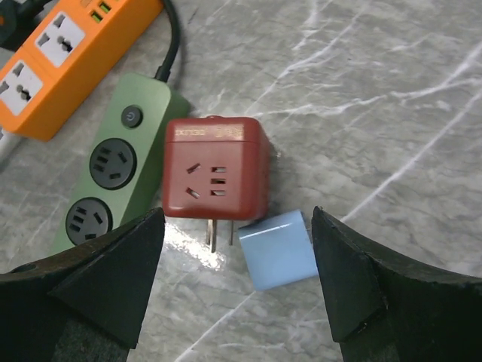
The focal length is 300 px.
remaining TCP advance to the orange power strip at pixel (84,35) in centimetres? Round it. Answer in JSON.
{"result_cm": 14}
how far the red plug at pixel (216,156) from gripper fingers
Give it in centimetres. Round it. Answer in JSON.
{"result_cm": 4}
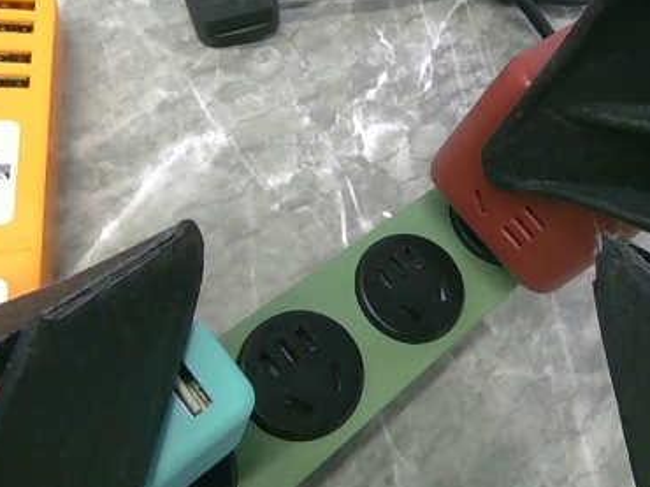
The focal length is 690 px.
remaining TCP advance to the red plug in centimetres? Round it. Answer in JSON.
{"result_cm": 3}
